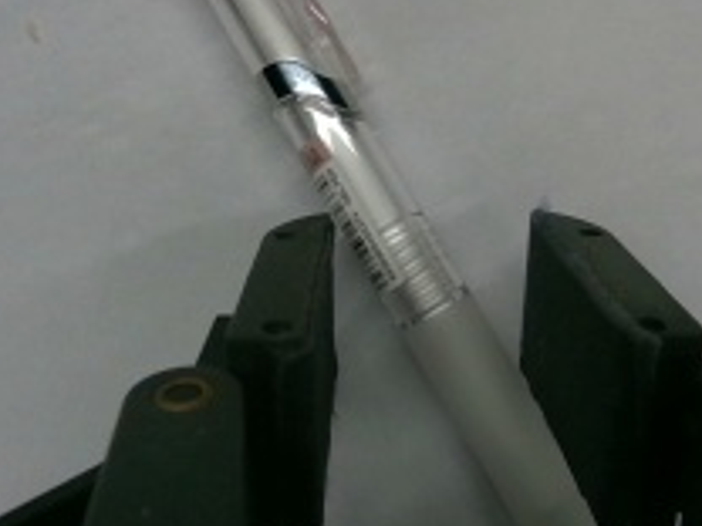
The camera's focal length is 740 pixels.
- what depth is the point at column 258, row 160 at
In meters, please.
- 0.114 m
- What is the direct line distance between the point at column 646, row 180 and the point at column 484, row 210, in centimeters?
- 2.6 cm
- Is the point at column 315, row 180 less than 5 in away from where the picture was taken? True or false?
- True
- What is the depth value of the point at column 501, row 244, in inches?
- 4.4 in
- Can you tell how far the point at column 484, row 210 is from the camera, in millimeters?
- 112 mm
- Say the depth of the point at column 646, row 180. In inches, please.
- 4.4 in
